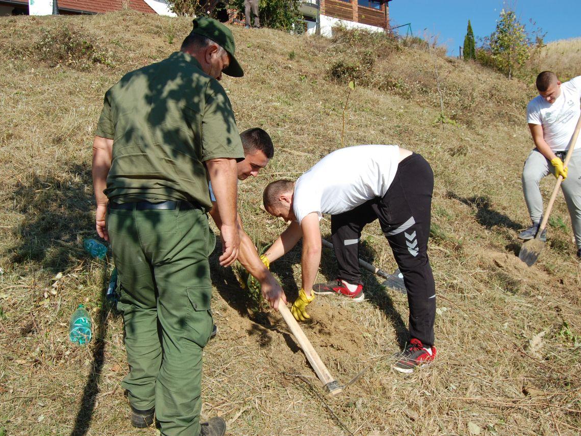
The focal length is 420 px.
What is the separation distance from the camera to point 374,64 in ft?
41.7

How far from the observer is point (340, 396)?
2.71 metres

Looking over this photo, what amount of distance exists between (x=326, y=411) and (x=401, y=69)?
41.4ft

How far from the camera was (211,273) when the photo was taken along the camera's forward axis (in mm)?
3764

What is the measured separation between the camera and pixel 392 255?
15.0 feet

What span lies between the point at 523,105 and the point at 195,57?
46.6 ft

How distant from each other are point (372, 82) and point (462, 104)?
2.59 m

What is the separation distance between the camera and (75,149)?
519cm

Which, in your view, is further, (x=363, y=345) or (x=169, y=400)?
(x=363, y=345)

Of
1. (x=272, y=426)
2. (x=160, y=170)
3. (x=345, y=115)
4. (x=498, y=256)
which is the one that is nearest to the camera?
(x=160, y=170)

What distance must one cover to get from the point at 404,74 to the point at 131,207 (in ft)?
41.0

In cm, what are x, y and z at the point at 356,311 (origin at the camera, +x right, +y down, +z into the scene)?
(55, 78, 356)

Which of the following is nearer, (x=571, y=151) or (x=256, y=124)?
(x=571, y=151)

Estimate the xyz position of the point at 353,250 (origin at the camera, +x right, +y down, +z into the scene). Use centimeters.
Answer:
(55, 28, 367)

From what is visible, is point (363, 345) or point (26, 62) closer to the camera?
point (363, 345)

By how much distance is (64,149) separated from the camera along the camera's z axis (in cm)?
511

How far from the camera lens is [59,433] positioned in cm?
227

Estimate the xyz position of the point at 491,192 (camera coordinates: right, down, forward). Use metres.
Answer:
(3.18, -0.41, 6.72)

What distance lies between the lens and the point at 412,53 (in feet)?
51.6

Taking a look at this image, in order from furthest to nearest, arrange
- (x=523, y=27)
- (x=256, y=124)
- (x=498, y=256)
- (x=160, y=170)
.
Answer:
(x=523, y=27) → (x=256, y=124) → (x=498, y=256) → (x=160, y=170)

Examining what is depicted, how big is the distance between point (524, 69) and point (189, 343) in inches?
812

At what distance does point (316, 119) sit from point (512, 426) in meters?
6.03

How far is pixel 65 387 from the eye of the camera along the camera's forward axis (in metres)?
2.53
